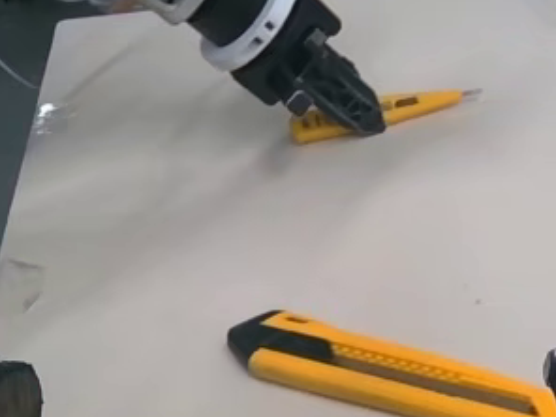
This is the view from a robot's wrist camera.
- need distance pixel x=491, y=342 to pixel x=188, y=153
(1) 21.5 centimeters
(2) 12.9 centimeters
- 1
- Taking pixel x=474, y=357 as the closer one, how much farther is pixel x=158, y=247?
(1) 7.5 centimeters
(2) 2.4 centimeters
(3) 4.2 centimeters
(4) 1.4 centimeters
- 1
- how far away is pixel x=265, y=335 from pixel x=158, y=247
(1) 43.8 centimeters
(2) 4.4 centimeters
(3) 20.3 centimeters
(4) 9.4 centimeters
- 4
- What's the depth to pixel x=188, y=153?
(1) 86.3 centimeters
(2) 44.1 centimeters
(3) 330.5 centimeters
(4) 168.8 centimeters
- 2
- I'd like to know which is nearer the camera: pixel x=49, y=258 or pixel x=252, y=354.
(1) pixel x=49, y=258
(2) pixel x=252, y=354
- 2
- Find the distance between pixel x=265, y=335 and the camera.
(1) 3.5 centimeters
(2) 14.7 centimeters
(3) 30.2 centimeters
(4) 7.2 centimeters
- 3
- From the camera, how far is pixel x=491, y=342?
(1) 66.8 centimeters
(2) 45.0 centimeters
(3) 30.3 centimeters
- 3
